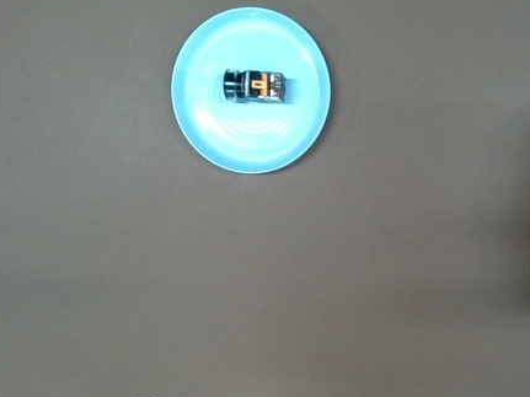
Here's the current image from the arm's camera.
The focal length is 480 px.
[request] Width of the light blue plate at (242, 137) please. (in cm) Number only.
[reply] 18.6
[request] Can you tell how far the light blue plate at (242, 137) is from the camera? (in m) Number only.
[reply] 0.572
